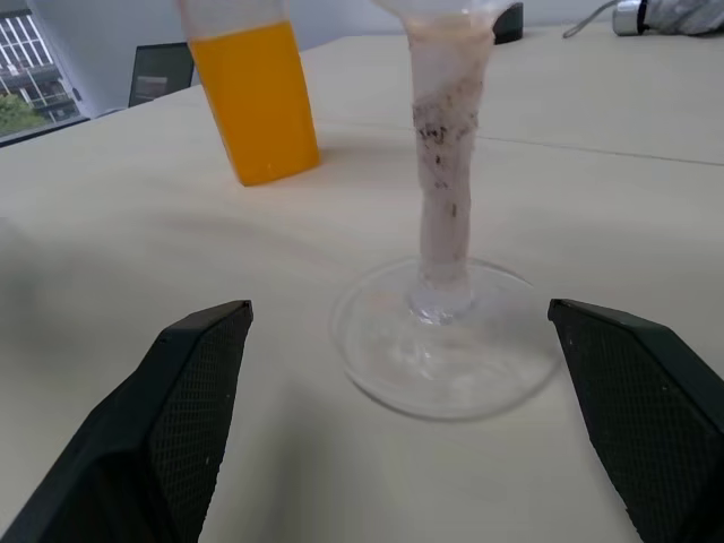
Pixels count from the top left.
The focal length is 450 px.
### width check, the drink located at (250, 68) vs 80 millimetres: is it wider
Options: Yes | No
No

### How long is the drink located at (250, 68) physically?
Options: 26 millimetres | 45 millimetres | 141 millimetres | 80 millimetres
80 millimetres

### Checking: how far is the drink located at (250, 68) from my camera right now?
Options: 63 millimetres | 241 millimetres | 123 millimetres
241 millimetres

